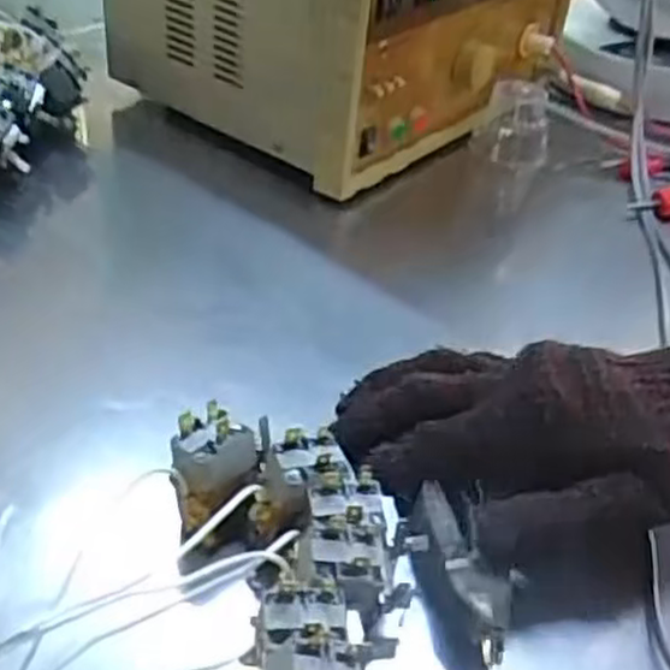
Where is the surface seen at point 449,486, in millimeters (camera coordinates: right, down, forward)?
(50, 67, 385)

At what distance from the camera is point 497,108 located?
2.423 feet

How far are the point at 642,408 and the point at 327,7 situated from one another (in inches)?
13.37

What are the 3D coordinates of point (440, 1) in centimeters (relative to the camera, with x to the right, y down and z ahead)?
(7.6, -23.8, 63.9)

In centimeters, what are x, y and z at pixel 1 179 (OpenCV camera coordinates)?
(-23.9, -11.1, 63.4)

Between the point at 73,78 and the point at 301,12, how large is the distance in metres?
0.19

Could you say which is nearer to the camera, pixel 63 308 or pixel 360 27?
pixel 63 308

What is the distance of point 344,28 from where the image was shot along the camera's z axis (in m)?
0.57

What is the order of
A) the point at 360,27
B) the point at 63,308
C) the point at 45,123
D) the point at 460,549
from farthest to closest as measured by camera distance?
the point at 45,123
the point at 360,27
the point at 63,308
the point at 460,549

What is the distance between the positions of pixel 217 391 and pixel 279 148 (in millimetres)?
247

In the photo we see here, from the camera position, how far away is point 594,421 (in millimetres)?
376

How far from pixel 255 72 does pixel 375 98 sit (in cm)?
9.0

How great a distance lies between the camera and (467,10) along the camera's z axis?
0.67m

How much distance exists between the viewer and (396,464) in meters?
0.39

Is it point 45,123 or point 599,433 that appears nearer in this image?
point 599,433

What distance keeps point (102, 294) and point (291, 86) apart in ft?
0.68

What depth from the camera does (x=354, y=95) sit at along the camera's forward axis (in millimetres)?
601

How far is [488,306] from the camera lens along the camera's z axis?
2.317 ft

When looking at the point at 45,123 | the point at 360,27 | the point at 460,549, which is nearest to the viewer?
the point at 460,549

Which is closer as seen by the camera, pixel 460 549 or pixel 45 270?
pixel 460 549

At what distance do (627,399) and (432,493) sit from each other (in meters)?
0.09

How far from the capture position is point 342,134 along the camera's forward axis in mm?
619

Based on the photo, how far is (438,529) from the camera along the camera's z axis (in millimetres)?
369
